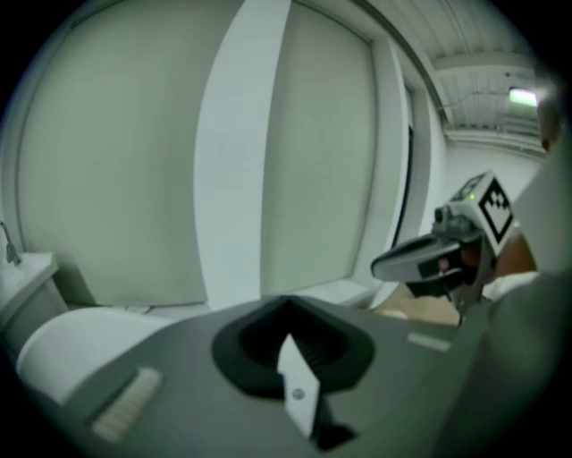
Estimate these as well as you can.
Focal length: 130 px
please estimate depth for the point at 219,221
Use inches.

Roughly 14.8 inches

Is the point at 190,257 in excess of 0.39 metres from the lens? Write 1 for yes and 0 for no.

1

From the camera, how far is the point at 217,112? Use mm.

Roughly 279 millimetres

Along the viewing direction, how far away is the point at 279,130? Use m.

Roughly 0.506 metres

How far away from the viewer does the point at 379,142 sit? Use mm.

Roughly 718 millimetres

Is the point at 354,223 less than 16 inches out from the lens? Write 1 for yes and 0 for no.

0

